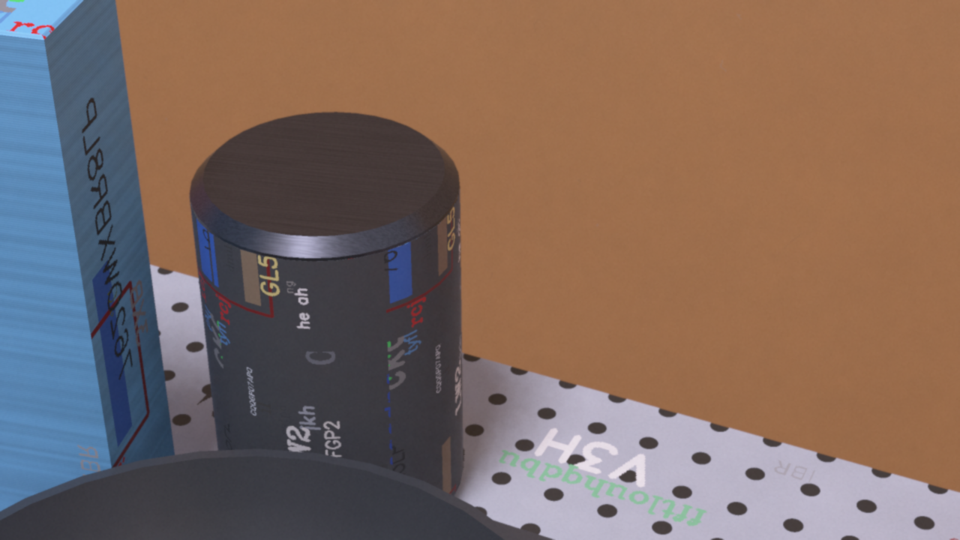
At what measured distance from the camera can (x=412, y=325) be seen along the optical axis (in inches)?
18.89

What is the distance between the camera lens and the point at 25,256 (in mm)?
438

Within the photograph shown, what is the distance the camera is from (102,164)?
1.444 ft

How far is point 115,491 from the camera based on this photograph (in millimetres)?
467

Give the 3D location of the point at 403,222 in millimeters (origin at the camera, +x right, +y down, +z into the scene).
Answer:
(-20, -12, 465)

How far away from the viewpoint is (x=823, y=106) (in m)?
0.731

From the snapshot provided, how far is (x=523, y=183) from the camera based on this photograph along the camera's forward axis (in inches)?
32.26

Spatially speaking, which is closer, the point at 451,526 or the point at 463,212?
the point at 451,526

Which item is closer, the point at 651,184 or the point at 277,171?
the point at 277,171

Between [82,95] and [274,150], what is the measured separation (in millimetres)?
80

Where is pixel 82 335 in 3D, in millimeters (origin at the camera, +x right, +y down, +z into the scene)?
(-101, 17, 448)

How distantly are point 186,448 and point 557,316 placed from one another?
12.73 inches

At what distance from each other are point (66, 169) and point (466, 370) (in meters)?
0.203

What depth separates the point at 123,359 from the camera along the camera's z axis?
1.541ft

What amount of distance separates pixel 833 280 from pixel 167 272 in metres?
0.299

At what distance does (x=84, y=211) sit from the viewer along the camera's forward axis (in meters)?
0.434

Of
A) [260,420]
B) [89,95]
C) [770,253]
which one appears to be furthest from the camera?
[770,253]
